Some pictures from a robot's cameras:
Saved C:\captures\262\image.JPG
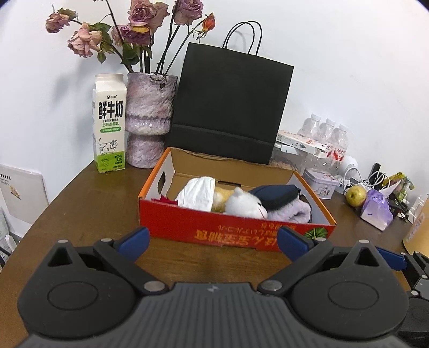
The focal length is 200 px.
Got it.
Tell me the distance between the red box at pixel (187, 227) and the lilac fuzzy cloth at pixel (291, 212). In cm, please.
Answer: 17.0 centimeters
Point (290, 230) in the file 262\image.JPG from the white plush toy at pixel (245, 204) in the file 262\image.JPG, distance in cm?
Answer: 15.6 centimeters
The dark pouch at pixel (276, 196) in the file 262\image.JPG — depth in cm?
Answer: 31.7 centimeters
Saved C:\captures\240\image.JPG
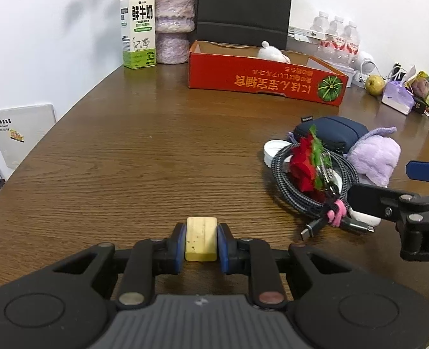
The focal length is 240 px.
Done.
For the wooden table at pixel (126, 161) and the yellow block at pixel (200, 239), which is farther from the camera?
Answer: the wooden table
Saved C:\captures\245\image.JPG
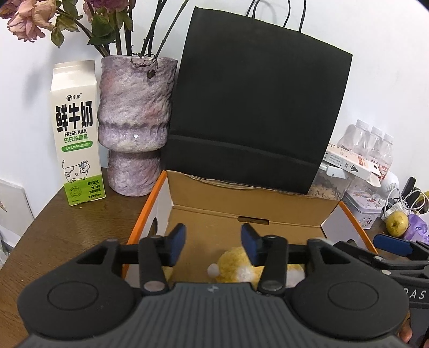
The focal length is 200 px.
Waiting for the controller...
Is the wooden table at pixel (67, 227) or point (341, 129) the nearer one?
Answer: the wooden table at pixel (67, 227)
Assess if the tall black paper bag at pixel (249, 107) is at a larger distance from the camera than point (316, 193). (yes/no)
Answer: no
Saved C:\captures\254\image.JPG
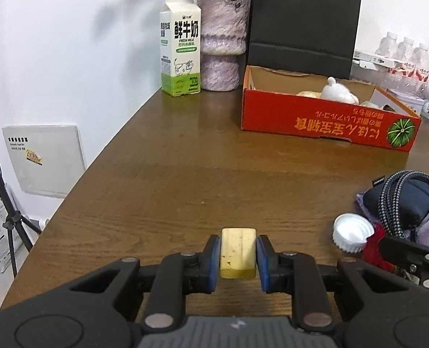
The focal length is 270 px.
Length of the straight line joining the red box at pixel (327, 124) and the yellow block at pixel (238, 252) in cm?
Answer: 34.1 centimeters
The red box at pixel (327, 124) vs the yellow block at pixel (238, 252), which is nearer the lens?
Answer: the yellow block
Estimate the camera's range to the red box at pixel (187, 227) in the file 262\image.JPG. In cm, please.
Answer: 28.4 centimeters
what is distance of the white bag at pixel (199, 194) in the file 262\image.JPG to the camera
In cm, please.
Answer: 33.8 centimeters
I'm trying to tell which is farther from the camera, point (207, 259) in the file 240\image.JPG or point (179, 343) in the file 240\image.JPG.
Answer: point (207, 259) in the file 240\image.JPG
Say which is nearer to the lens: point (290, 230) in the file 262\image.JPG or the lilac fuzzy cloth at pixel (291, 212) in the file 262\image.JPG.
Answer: point (290, 230) in the file 262\image.JPG
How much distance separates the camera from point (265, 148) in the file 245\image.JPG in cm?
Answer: 29.8 centimeters
